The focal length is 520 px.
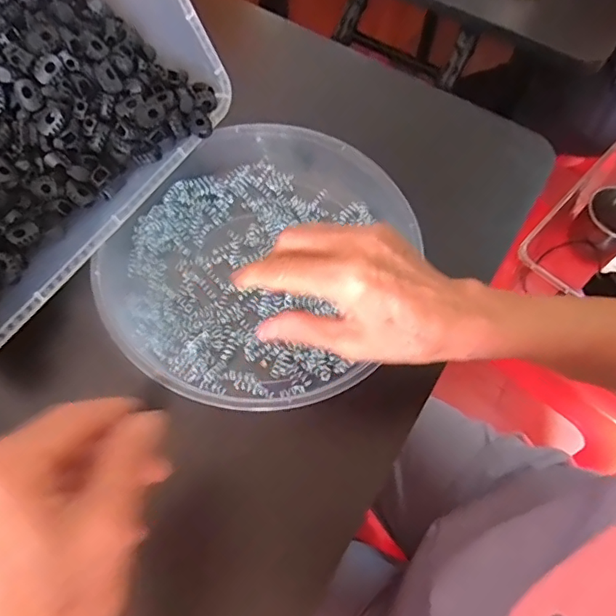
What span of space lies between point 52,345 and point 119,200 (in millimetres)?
144

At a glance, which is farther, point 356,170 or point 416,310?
point 356,170

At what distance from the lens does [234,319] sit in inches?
15.38

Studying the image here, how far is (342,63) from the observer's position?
54.5 cm

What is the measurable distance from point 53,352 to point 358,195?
0.949 ft

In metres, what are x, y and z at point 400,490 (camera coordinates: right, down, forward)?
(0.095, 0.186, 0.536)

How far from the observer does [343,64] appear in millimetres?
546

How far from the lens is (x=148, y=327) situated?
0.384 meters

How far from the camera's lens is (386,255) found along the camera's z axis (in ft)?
0.927

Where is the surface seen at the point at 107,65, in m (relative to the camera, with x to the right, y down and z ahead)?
(-0.147, -0.177, 0.384)

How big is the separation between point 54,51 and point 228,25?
25.2 centimetres

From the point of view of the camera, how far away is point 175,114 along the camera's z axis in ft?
1.316

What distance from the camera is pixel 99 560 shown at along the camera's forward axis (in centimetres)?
18.1

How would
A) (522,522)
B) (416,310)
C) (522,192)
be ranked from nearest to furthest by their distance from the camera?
(416,310) < (522,522) < (522,192)

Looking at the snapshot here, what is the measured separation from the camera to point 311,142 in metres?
0.435

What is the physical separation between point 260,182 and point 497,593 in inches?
13.66

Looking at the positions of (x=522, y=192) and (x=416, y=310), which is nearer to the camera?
(x=416, y=310)

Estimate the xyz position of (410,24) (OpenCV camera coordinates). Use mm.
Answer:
(140, -386, 714)

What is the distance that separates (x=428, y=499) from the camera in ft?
1.722

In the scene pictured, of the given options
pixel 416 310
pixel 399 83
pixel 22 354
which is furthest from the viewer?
pixel 399 83

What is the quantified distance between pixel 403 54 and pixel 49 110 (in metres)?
0.537

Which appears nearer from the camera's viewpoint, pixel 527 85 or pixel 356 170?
pixel 356 170

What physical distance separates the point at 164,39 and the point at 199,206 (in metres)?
0.132
